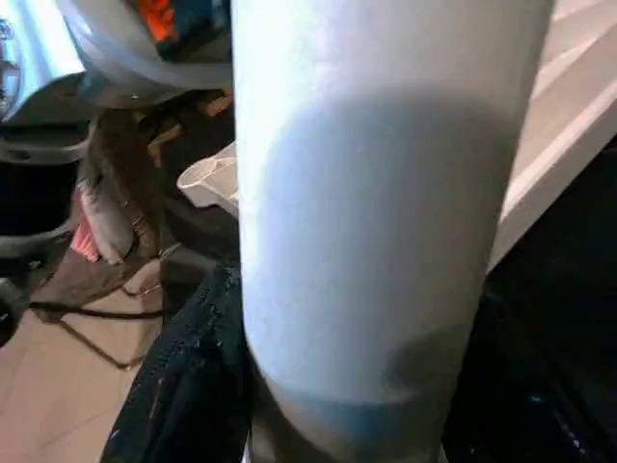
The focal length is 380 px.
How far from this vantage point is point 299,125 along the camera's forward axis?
5.3cm

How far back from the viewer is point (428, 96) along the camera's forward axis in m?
0.049

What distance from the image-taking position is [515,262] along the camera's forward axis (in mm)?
250

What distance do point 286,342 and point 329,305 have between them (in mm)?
12

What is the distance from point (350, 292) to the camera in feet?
0.197

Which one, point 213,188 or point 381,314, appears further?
point 213,188

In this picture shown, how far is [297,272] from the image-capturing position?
0.061 metres

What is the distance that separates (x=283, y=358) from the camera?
68 mm

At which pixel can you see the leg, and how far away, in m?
(376, 211), 0.055 m

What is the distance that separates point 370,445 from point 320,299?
3.4 cm

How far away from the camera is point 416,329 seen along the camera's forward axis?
0.064 meters

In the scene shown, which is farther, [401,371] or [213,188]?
[213,188]

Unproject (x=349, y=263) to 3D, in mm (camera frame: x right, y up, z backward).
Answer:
(6, -4, -58)

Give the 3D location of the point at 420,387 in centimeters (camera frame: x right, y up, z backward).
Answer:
(2.1, -2.8, -7.0)

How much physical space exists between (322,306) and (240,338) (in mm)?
21

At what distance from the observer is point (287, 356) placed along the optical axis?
6.8 cm

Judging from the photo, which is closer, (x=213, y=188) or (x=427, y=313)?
(x=427, y=313)
